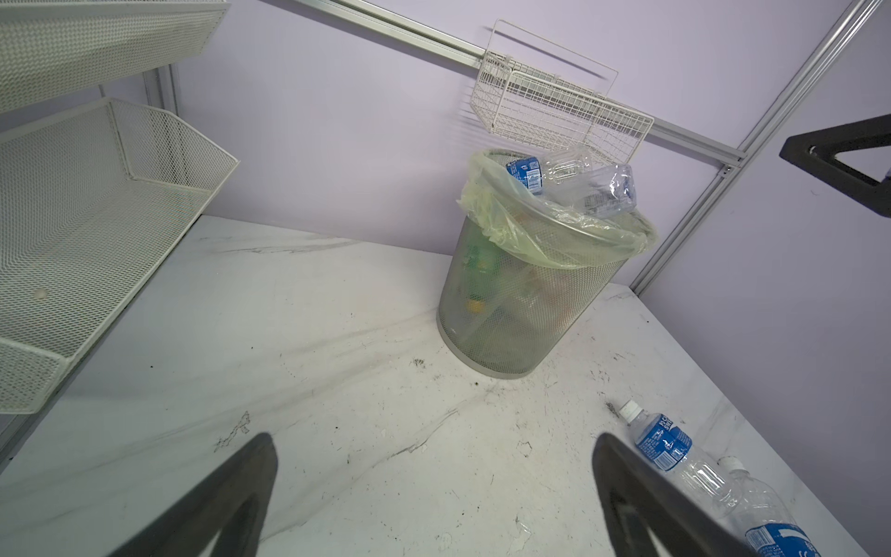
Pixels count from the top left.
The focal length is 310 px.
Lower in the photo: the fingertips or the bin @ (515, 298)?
the fingertips

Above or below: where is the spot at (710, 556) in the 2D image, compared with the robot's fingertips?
below

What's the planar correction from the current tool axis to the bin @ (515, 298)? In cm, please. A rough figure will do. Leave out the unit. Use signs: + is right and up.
+11, -14

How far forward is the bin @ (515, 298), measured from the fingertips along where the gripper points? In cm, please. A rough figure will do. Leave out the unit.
31

